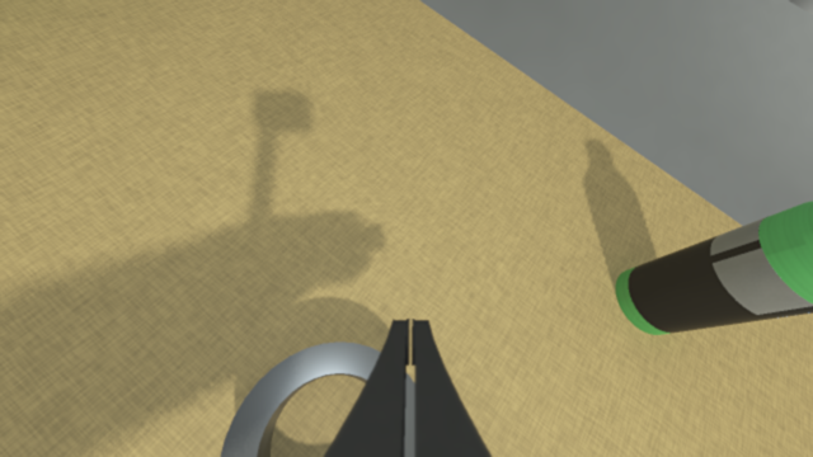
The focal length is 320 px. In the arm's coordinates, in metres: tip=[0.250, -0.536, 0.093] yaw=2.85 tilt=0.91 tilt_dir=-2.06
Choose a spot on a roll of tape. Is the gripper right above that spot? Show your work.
Roll of tape: pixel (292, 377)
Spot straight below the gripper: (370, 354)
Offset right in the picture ≈ -0.048 m
Offset up in the picture ≈ -0.017 m
Picture right, in the arm's axes = (cos(yaw), sin(yaw)) = (cos(2.85), sin(2.85)) = (-0.958, 0.287)
Picture up, in the arm's axes = (-sin(yaw), cos(yaw)) = (-0.287, -0.958)
Move = offset right × picture right + offset up × picture up = -0.048 × (-0.958, 0.287) + (-0.017) × (-0.287, -0.958) = (0.051, 0.003) m
Goal = tip + move = (0.250, -0.536) + (0.051, 0.003) = (0.301, -0.533) m
Distance to move = √(0.051² + 0.003²) = 0.051 m
Lined up (within 0.02 m)? 0.051 ≥ 0.02, so no
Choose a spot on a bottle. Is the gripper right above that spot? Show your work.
Bottle: pixel (725, 278)
Spot straight below the gripper: (370, 354)
Offset right in the picture ≈ 0.232 m
Offset up in the picture ≈ 0.047 m
Picture right, in the arm's axes = (cos(yaw), sin(yaw)) = (cos(2.85), sin(2.85)) = (-0.958, 0.287)
Picture up, in the arm's axes = (-sin(yaw), cos(yaw)) = (-0.287, -0.958)
Move = offset right × picture right + offset up × picture up = 0.232 × (-0.958, 0.287) + 0.047 × (-0.287, -0.958) = (-0.236, 0.022) m
Goal = tip + move = (0.250, -0.536) + (-0.236, 0.022) = (0.014, -0.514) m
Distance to move = √((-0.236)² + 0.022²) = 0.237 m
Lined up (within 0.02 m)? 0.237 ≥ 0.02, so no
